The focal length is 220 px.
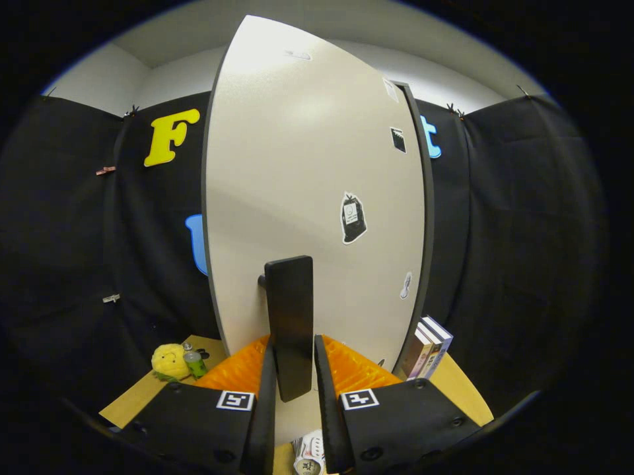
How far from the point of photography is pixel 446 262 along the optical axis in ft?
3.06

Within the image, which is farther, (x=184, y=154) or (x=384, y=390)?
(x=184, y=154)

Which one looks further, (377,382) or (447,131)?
(447,131)

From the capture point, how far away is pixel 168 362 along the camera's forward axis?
0.45 meters

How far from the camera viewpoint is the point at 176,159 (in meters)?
0.70

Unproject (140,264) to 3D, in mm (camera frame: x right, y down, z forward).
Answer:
(-755, 128, 696)

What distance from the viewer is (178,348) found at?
51.5 cm

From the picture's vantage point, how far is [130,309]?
0.67m

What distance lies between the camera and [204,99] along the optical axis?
67.3 centimetres

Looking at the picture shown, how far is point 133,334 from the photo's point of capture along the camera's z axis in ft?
2.10

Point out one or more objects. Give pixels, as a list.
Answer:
- upright black door handle (288, 323)
- white shoe cabinet door (306, 185)

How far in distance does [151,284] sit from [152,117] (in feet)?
2.99

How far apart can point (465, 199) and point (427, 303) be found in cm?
63.7

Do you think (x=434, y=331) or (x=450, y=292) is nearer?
(x=434, y=331)

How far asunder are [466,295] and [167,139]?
5.467 ft

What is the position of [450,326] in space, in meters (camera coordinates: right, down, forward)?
(0.769, 0.559, 0.948)

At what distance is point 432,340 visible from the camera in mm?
473

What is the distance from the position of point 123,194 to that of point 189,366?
33.67 inches
